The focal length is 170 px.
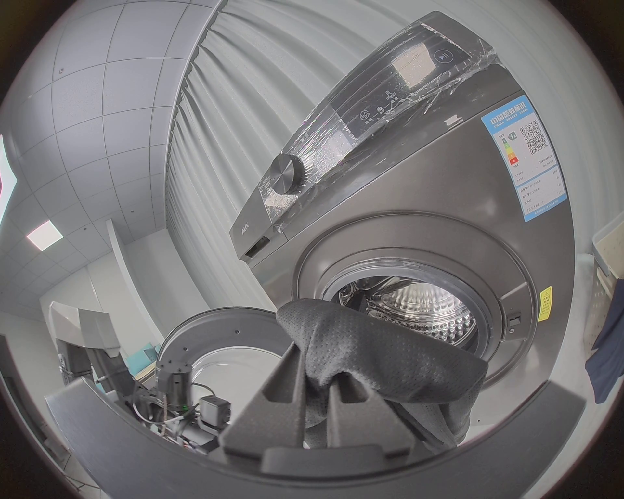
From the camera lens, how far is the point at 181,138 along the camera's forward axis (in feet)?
4.71

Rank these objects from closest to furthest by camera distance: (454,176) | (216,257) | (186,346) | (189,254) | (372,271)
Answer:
(454,176)
(372,271)
(186,346)
(216,257)
(189,254)

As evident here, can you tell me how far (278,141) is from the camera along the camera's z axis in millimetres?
791

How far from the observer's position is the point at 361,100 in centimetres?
13.8

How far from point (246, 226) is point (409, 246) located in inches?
12.50

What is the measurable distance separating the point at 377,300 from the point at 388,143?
22.65 inches

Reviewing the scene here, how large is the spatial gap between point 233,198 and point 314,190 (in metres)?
1.17

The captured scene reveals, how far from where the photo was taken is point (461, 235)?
0.480 feet

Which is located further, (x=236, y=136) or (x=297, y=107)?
(x=236, y=136)

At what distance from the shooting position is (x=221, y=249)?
166.7 centimetres

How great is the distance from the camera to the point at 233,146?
971 millimetres

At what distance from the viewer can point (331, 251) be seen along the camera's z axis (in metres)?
0.27

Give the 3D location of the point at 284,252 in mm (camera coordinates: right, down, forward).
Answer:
(-53, 8, 321)

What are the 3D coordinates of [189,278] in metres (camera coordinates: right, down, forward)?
(-2.883, 0.709, 3.388)

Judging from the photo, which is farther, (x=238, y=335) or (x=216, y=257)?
(x=216, y=257)

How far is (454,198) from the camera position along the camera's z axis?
0.13 m

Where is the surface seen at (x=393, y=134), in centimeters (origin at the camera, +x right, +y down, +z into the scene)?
(8.1, -11.4, 13.9)

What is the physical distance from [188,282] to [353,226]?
4.36 meters

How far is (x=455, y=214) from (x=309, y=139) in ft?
0.64

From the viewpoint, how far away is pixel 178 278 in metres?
3.25

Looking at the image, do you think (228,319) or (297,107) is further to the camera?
(297,107)

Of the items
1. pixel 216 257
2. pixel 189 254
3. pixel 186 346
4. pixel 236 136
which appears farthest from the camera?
pixel 189 254

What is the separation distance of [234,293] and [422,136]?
7.344ft
